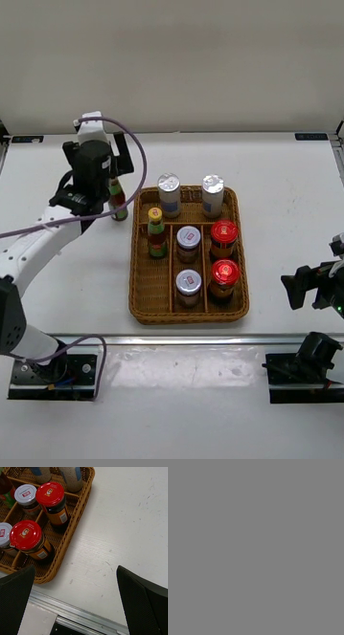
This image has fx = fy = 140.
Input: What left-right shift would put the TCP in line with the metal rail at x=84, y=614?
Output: 1.6 centimeters right
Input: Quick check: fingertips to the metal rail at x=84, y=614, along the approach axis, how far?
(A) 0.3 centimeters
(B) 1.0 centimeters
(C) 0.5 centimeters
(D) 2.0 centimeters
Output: D
